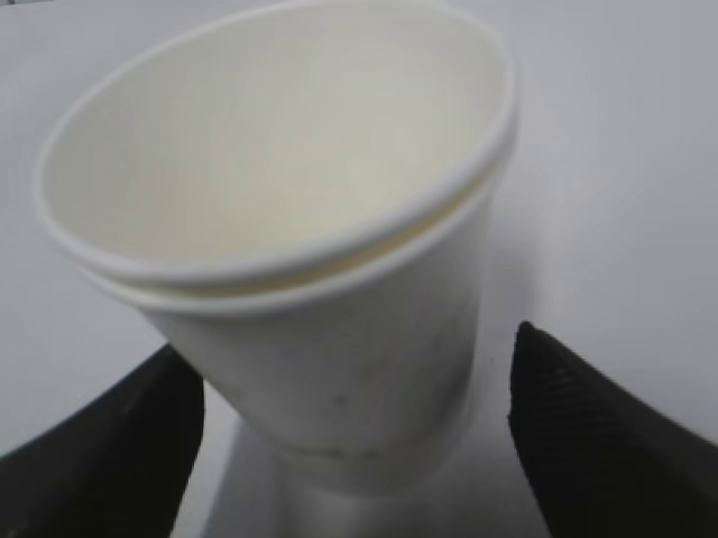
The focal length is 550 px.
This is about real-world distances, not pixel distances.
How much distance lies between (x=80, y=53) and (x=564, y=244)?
1.081 ft

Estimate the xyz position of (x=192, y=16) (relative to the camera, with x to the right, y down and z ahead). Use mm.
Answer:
(-111, -153, 365)

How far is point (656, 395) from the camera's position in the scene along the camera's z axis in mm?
131

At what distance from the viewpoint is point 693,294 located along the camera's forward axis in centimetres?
14.9

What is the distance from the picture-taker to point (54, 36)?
0.386 meters

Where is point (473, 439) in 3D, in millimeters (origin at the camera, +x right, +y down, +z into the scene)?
(27, 45, 131)

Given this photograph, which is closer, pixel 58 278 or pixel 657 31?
pixel 58 278

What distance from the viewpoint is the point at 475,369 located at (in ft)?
0.473

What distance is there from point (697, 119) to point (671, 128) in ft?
0.035

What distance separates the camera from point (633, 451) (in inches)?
2.93

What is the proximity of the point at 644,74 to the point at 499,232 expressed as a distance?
0.357ft

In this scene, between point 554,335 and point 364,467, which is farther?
point 554,335

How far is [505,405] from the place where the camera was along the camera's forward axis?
13.6 cm

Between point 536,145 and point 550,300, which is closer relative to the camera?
point 550,300

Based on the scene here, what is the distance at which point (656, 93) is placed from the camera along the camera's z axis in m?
0.216

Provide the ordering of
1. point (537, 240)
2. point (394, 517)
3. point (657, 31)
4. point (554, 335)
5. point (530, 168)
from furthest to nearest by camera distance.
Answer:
point (657, 31) > point (530, 168) > point (537, 240) > point (554, 335) > point (394, 517)

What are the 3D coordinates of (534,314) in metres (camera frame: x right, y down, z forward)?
(0.048, 0.018, 0.153)

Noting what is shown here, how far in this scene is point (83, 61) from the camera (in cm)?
34.3

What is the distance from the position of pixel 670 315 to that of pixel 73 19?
43.1cm

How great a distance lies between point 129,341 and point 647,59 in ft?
0.754

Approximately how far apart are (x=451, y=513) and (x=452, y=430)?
19 millimetres

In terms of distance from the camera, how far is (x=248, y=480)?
5.27 inches

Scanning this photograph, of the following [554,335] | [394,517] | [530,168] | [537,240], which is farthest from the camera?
[530,168]
